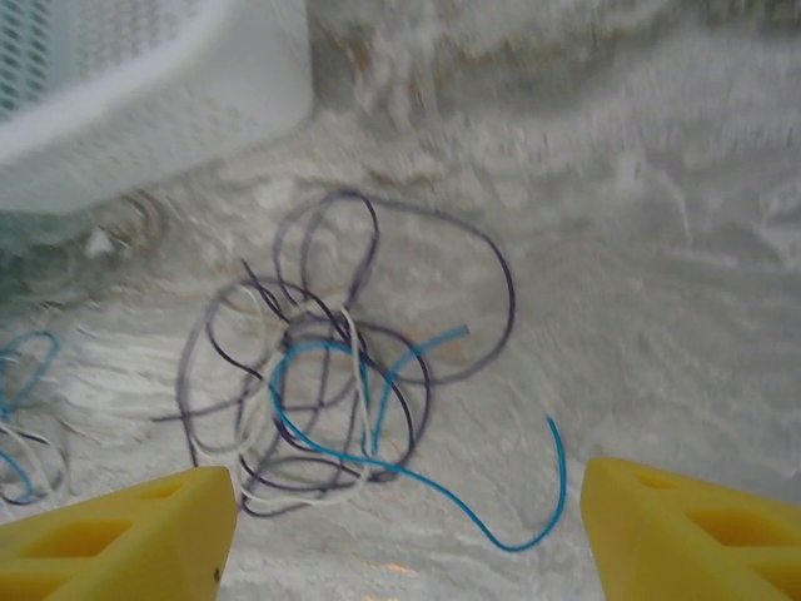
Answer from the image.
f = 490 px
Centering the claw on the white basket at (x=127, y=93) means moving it 9 cm to the left and 7 cm up.
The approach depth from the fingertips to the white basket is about 10 cm.
